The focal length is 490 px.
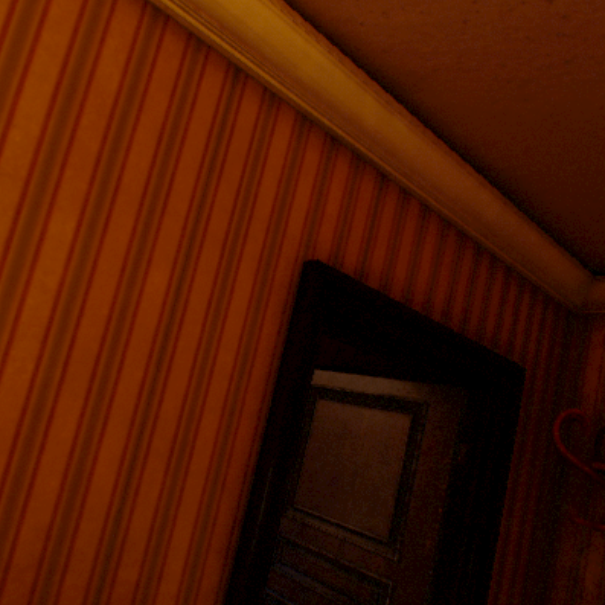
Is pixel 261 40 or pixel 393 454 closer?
pixel 261 40

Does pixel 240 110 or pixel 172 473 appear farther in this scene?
pixel 240 110

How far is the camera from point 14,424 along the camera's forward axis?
4.01 ft

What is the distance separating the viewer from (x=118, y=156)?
1477 millimetres

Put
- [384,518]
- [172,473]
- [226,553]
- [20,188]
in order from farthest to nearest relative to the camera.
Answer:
[384,518] → [226,553] → [172,473] → [20,188]

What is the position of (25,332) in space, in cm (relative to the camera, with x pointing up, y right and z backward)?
(-8, -76, -126)

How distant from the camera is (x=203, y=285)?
64.6 inches

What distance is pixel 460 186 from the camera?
252 centimetres

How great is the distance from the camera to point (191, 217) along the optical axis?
1629 mm

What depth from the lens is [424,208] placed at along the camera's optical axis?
2.46 meters

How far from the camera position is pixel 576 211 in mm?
2722

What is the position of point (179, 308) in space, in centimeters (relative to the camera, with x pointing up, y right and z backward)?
(-2, -41, -158)

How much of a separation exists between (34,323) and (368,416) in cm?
226

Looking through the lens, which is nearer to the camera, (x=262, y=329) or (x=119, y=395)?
(x=119, y=395)

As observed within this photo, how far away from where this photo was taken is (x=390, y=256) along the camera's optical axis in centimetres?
229

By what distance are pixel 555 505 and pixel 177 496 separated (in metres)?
2.62

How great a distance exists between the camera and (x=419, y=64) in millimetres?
1970

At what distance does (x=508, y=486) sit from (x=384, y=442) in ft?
2.40

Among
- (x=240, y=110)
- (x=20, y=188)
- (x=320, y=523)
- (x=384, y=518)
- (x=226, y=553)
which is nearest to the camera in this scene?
(x=20, y=188)

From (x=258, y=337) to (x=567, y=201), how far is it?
181 centimetres

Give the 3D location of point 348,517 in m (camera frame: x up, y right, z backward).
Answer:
(-1.34, 0.28, -2.94)

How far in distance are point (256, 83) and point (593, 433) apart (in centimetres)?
283

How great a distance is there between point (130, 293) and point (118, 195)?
0.97ft
